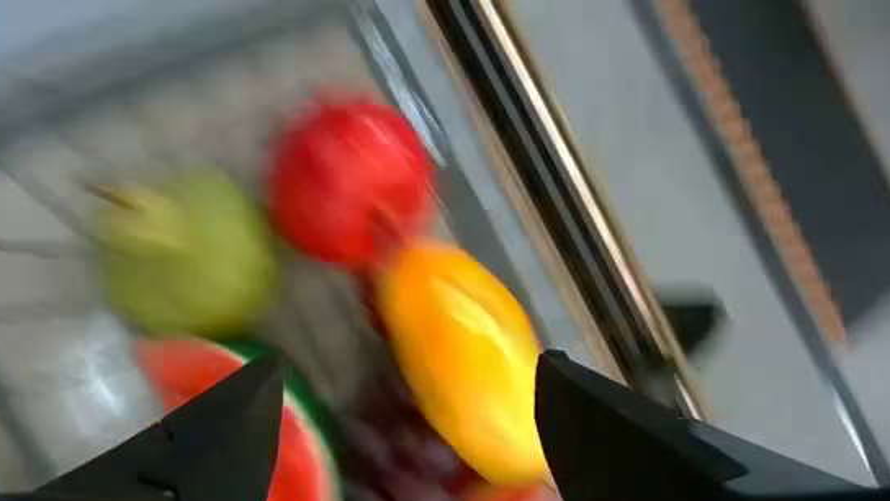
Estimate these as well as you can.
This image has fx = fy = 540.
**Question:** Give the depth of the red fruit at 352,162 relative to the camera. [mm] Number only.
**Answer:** 245

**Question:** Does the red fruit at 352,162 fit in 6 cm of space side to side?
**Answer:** Nope

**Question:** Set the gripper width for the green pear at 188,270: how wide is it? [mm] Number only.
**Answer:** 76

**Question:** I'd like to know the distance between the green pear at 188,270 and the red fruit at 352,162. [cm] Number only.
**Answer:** 8.7

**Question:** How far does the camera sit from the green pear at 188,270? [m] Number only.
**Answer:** 0.229

